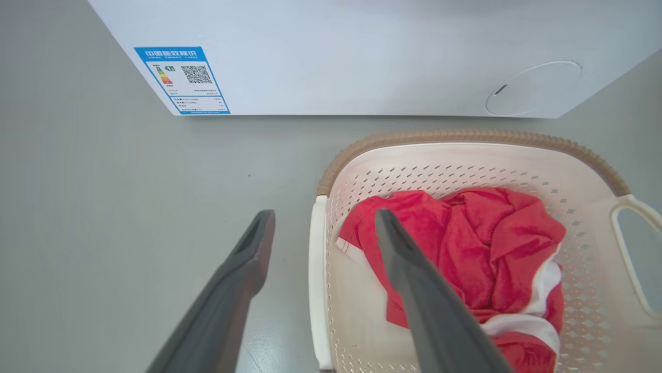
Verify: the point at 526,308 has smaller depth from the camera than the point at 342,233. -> yes
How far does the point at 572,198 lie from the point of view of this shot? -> 266 mm
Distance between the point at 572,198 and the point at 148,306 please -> 517 mm
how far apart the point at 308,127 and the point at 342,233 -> 163 mm
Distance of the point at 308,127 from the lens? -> 372 mm
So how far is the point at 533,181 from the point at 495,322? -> 161 mm
